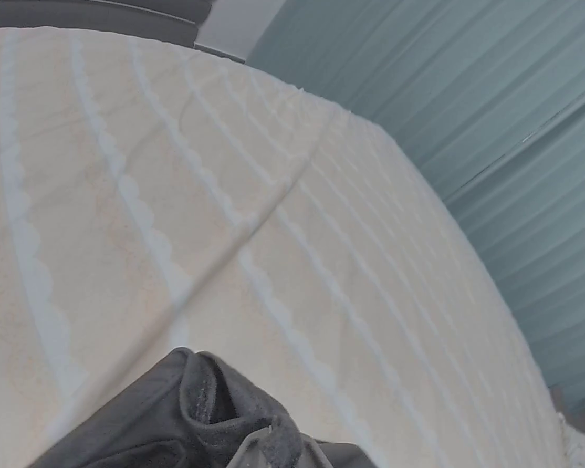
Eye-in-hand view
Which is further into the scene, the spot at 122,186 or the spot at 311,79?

That would be the spot at 311,79.

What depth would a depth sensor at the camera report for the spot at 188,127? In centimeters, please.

Its depth is about 28.4 cm.

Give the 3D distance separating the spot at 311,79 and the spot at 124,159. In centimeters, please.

Approximately 177.8 cm.

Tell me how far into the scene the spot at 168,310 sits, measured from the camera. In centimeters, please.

Depth: 14.5 cm.

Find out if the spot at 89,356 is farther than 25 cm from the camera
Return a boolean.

false

